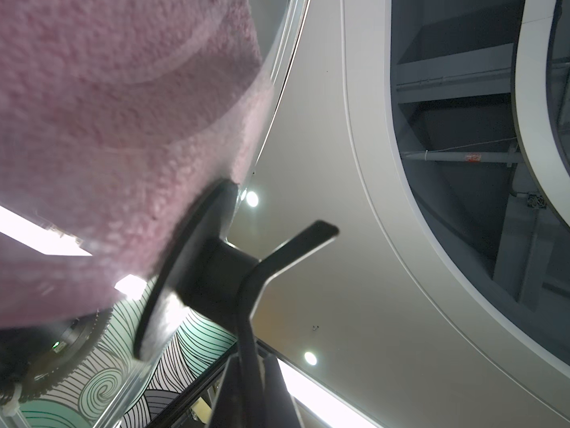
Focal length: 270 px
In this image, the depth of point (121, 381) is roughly 8.2 cm.
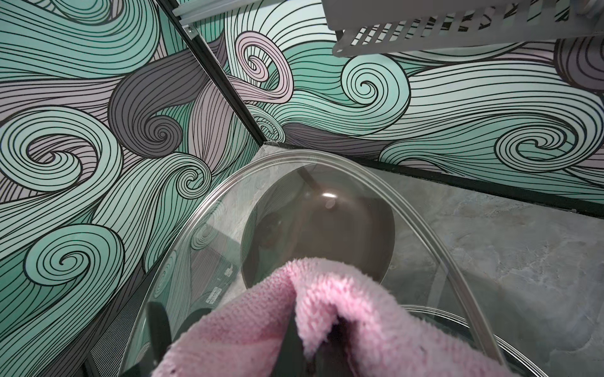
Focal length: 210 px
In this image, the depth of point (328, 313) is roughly 6.5 cm.
